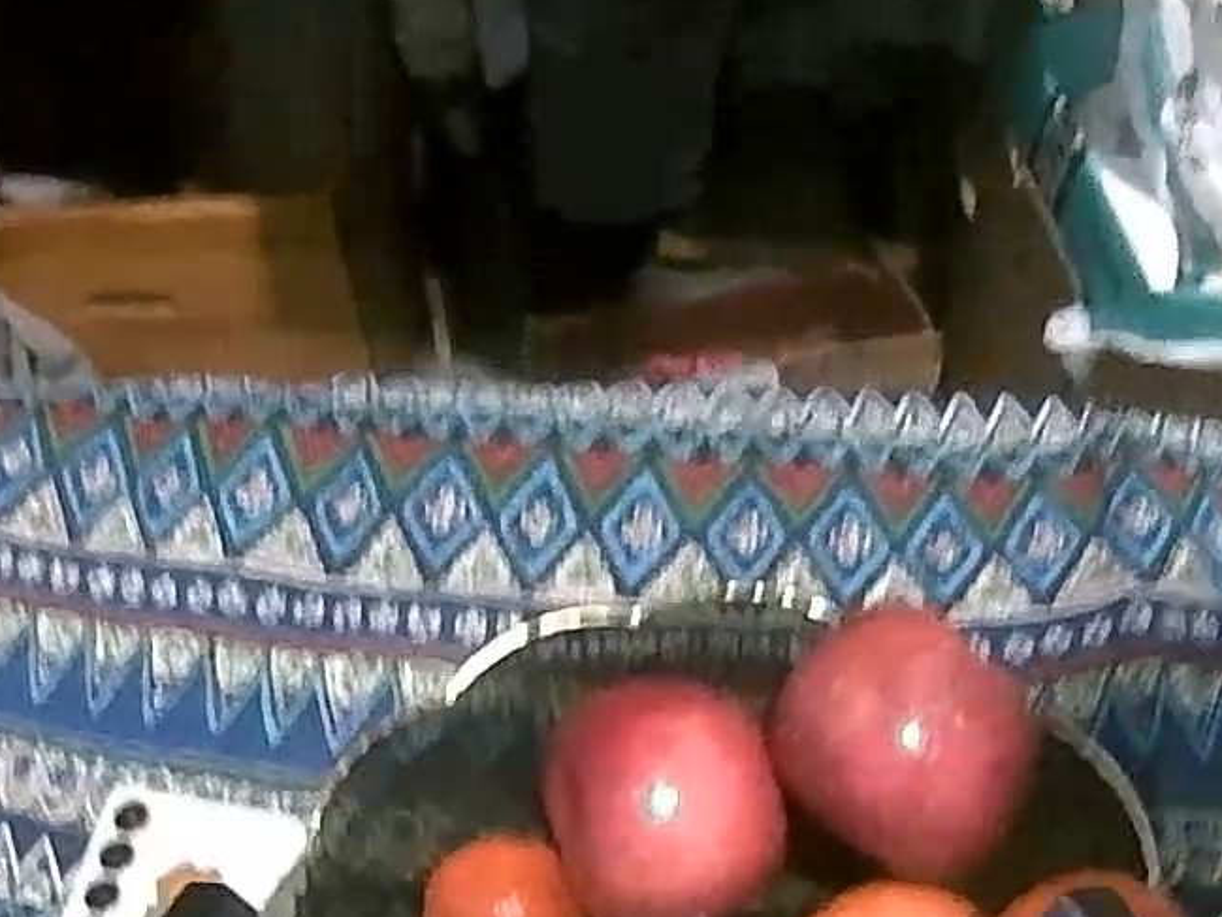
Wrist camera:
[request] I'm curious how wide the dark red apple at (908, 746) is. Tell me briefly.
[reply] The dark red apple at (908, 746) is approximately 6.8 cm in width.
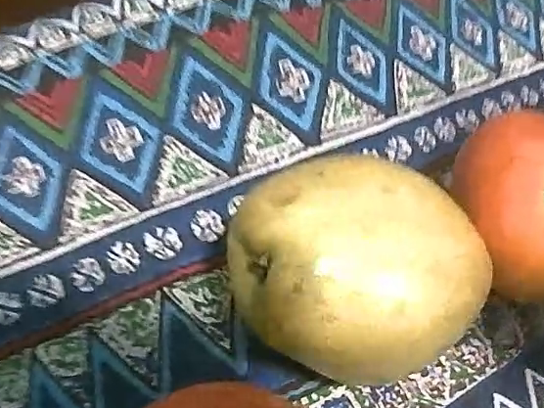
[request] I'm curious how wide the yellow pear at (358, 272) is. Tell me briefly.
[reply] The yellow pear at (358, 272) is approximately 6.9 cm in width.
